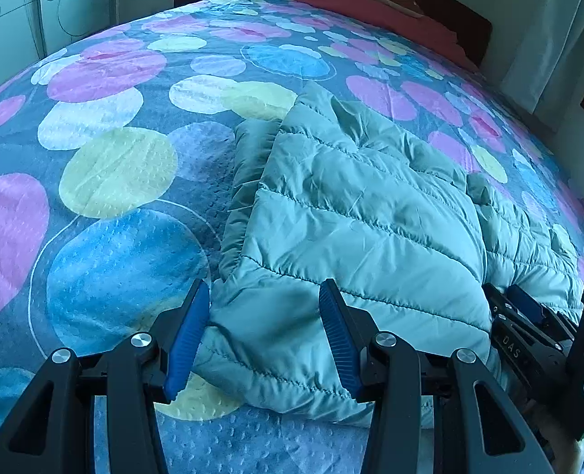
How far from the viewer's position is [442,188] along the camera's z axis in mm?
211

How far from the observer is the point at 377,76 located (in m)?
0.47

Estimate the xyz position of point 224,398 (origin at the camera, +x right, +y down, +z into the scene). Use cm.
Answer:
(-3.4, 8.7, 13.0)

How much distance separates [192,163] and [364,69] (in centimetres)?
44.8

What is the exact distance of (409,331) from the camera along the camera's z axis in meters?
0.13

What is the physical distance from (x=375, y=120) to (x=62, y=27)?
2.22 meters

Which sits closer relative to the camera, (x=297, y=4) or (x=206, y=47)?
(x=206, y=47)

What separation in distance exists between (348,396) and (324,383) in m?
0.01

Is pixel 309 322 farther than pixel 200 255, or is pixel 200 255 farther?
pixel 200 255

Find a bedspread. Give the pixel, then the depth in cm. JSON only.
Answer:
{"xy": [119, 160], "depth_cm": 19.7}

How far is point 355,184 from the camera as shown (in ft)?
0.57

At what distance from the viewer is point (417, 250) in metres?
0.16

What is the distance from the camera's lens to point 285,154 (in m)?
0.17

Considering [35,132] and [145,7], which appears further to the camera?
[145,7]

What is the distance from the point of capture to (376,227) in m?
0.17

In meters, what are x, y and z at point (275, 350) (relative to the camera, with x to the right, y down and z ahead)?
(-0.006, 0.047, 0.110)

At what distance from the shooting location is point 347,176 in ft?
0.58

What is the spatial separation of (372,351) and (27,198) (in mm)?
255
